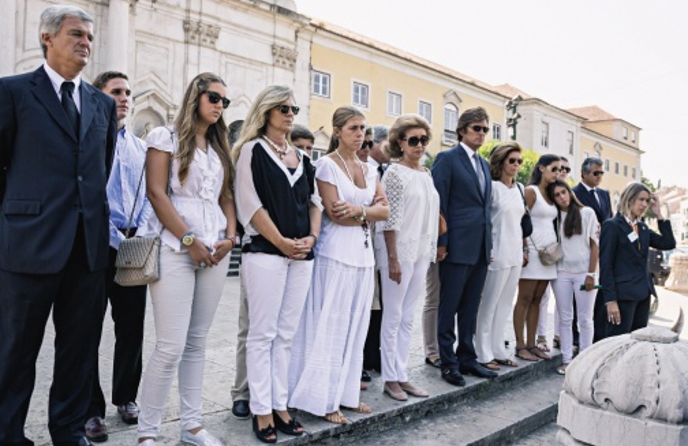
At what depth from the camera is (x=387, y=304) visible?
14.7ft

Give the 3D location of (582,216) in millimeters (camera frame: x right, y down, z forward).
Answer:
(2615, -75, 6230)

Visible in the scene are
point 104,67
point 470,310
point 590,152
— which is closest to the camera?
point 470,310

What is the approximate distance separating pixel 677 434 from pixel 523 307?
402 centimetres

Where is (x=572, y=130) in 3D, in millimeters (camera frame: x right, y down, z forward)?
(21679, -8794, 53898)

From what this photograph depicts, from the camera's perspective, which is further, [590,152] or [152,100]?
[590,152]

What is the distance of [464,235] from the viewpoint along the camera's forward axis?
5.01 meters

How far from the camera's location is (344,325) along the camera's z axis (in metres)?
3.93

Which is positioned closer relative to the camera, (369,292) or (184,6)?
(369,292)

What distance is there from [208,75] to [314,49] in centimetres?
2687

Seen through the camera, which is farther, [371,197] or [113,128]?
[371,197]

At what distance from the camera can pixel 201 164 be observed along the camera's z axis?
3.32 m

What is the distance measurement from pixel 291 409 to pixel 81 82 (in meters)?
2.46

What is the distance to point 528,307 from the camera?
6.11m

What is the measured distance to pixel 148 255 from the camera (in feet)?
10.1

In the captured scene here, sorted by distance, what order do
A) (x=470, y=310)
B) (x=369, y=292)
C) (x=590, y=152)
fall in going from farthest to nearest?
(x=590, y=152), (x=470, y=310), (x=369, y=292)

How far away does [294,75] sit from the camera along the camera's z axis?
25914 millimetres

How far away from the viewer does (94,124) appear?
119 inches

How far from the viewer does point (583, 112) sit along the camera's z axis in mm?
65755

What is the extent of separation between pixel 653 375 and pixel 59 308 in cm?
279

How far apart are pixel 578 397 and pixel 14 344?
102 inches

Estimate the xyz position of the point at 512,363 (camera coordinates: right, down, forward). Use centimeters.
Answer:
(165, 138, 554)

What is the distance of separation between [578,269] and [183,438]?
447 cm
